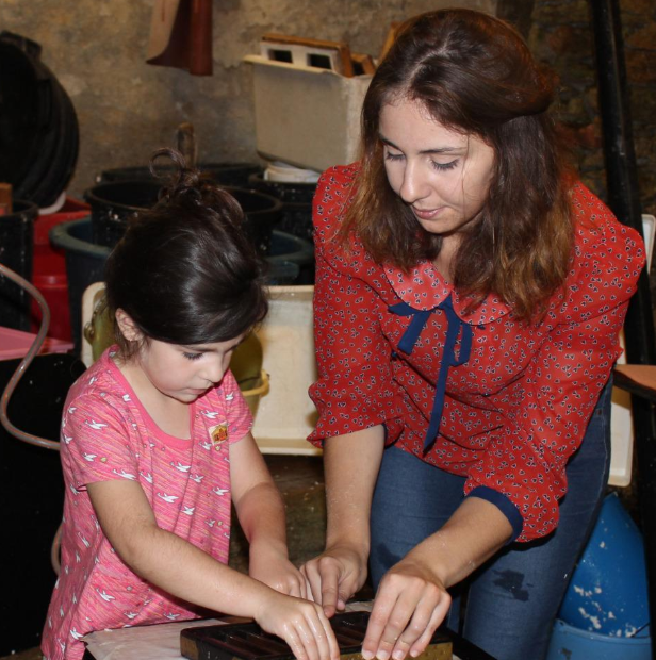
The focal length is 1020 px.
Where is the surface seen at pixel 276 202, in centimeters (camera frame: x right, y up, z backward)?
(-14, 36, -284)

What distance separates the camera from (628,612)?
228 cm

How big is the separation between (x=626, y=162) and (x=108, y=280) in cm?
121

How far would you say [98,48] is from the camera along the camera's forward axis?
11.8 feet

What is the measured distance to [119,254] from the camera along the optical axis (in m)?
1.49

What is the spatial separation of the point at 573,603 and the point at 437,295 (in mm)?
1058

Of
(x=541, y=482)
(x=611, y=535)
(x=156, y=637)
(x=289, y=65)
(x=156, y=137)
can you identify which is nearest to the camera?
(x=156, y=637)

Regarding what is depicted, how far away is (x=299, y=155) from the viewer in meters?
3.25

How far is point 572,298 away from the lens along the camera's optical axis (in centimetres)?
154

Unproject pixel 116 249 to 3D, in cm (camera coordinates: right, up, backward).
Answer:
(-31, 12, -150)

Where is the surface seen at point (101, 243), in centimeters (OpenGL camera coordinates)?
(-60, 23, -270)

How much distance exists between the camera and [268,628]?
1278 millimetres

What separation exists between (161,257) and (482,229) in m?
0.48

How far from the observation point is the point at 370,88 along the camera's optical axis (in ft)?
4.74

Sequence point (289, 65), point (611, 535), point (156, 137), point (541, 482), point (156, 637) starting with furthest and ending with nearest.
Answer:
1. point (156, 137)
2. point (289, 65)
3. point (611, 535)
4. point (541, 482)
5. point (156, 637)

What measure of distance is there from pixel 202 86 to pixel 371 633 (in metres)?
2.88

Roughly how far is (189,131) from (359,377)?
5.79ft

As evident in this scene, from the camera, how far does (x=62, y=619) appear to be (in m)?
1.53

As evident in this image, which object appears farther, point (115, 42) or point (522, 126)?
point (115, 42)

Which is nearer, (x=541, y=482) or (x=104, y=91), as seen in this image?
(x=541, y=482)

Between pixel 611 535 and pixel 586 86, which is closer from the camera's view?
pixel 611 535

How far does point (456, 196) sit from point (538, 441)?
1.40 feet

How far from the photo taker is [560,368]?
1.58 m
